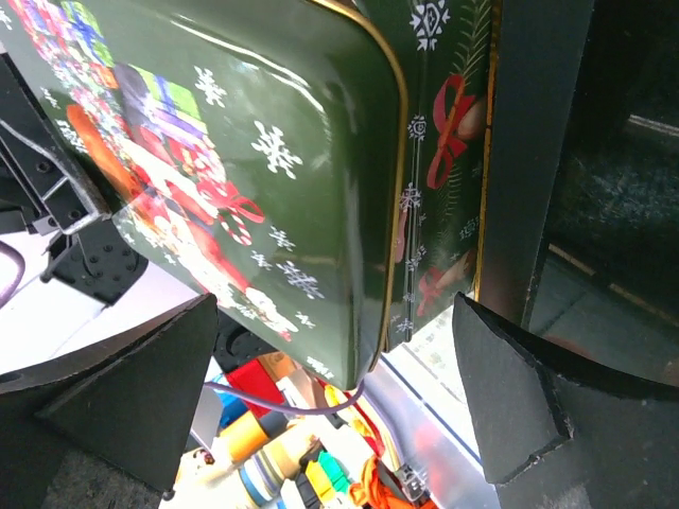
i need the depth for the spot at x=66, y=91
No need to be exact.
6 inches.
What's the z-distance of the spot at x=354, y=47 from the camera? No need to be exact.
3 inches.
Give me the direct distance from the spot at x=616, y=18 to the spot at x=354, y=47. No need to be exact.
2 inches.
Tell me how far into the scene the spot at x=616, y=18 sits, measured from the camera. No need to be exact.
3 inches.
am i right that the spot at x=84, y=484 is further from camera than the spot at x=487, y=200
No.
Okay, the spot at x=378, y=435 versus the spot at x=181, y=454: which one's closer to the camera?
The spot at x=181, y=454.
